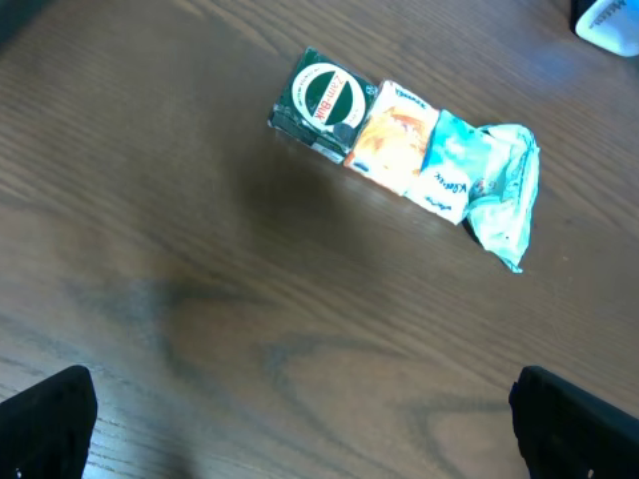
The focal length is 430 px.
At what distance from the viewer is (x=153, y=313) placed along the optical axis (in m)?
0.258

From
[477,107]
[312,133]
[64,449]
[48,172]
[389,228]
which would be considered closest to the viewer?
[64,449]

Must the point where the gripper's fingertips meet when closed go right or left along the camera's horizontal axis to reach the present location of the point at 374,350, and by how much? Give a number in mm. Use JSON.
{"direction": "right", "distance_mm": 43}

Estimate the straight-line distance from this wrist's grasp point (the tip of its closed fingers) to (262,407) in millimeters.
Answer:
187

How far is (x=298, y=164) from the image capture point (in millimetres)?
314

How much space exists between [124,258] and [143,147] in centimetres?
7.5

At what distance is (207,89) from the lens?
0.304 m

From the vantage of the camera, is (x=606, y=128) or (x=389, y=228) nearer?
(x=389, y=228)

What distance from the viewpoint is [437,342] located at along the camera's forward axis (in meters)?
0.316

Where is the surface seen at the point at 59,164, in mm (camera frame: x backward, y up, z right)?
(-259, 47, -161)

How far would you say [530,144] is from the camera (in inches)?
13.38

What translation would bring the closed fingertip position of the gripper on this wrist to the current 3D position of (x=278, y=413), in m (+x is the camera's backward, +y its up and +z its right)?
(-0.173, -0.074, -0.020)

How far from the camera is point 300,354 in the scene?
0.282m

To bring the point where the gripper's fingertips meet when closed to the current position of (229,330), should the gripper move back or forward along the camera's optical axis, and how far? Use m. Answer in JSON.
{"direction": "forward", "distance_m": 0.175}

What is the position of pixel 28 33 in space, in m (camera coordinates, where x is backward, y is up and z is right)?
(-0.272, 0.135, -0.191)

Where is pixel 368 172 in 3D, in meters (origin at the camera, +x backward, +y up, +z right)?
(-0.316, 0.049, 0.035)

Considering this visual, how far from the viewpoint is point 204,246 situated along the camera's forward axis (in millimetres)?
277

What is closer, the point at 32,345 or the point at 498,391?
the point at 32,345

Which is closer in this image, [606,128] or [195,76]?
[195,76]

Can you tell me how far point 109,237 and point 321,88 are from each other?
174mm

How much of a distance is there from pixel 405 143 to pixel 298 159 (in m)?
0.077

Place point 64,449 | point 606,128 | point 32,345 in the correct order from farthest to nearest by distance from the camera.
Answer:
point 606,128
point 32,345
point 64,449

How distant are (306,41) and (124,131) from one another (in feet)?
0.524

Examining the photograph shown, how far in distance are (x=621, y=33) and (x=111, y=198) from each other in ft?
1.621

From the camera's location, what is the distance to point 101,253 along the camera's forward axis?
0.255m

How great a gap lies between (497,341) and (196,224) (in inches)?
9.39

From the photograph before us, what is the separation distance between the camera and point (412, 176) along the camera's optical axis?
1.028ft
